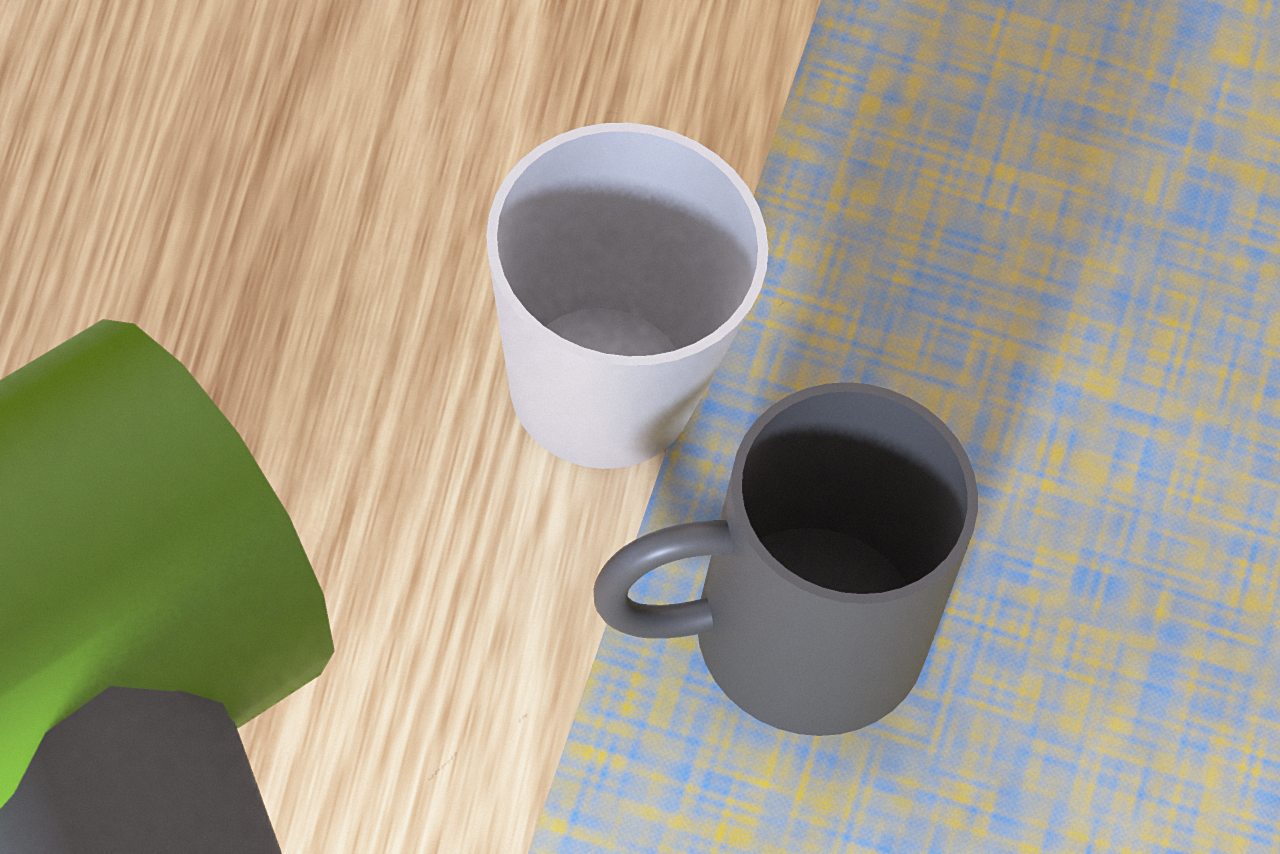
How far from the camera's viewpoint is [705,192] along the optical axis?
1.176 meters

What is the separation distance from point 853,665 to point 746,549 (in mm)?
53

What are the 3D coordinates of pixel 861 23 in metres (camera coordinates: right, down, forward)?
(0.073, -0.133, 1.300)

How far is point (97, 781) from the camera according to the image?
24.66 inches

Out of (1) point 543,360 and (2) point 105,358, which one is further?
(1) point 543,360

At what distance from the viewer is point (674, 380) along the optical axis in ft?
3.773

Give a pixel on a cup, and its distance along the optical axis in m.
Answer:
(619, 284), 1.225 m

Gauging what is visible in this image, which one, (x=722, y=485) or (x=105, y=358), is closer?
(x=105, y=358)

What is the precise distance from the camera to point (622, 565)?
3.675ft

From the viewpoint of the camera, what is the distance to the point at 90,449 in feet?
2.087

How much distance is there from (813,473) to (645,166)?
0.104m

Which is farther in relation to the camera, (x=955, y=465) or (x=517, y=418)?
(x=517, y=418)

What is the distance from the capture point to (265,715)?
116.4 centimetres

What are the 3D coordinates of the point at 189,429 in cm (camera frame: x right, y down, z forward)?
(-7.3, 0.0, 63.9)

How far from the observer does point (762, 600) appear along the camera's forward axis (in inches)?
44.01

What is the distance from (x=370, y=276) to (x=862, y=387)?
18.7 cm

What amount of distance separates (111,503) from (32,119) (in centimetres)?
64.1

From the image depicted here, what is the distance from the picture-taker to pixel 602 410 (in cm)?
116.6
